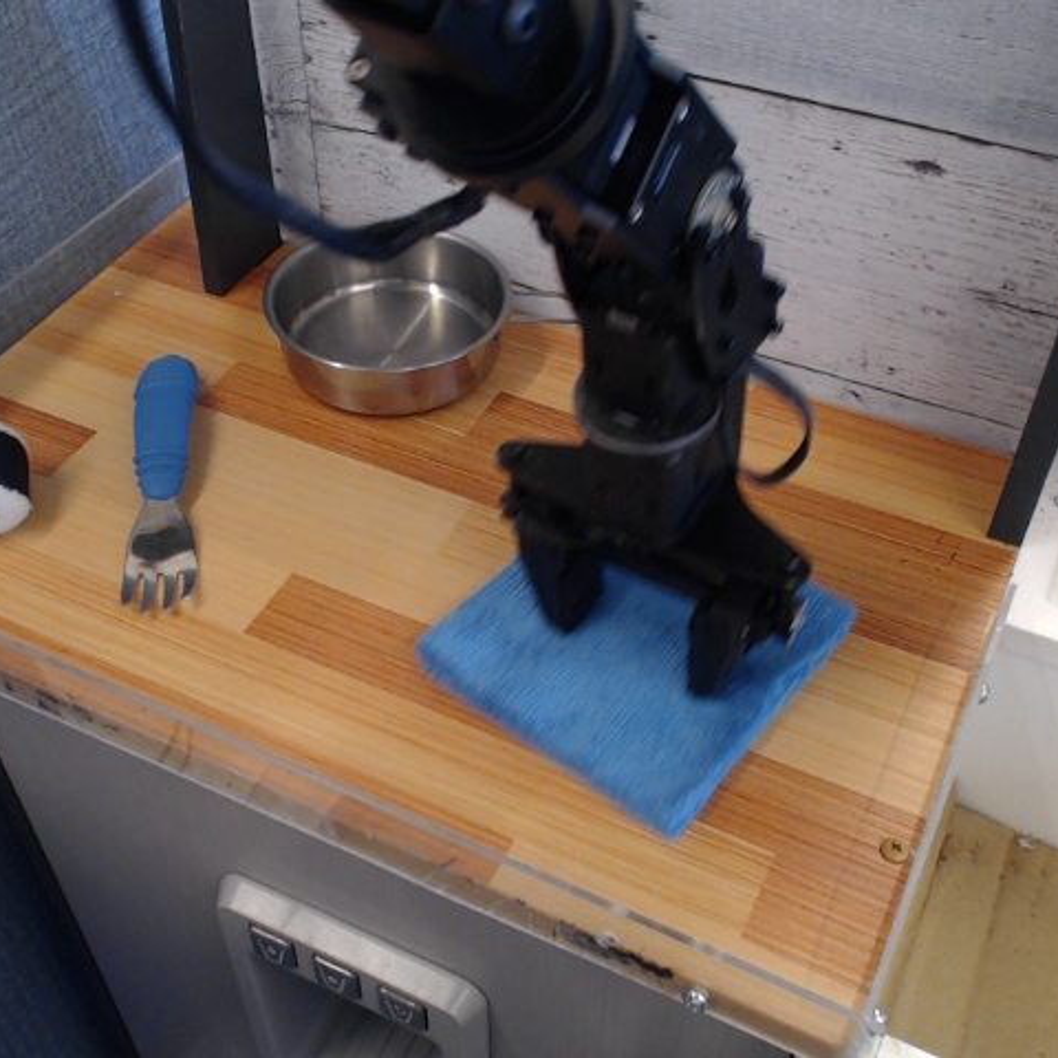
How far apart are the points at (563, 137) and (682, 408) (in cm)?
12.9
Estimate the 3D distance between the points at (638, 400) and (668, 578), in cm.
7.6
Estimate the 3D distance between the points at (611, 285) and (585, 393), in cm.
3.4
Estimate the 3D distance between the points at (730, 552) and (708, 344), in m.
0.077
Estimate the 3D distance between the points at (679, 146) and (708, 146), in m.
0.013
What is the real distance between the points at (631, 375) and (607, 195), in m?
0.079
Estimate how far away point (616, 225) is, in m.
0.271
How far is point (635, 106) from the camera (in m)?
0.268
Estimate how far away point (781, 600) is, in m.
0.387
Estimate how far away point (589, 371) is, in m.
0.355
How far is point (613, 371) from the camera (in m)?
0.349
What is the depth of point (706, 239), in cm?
30.2
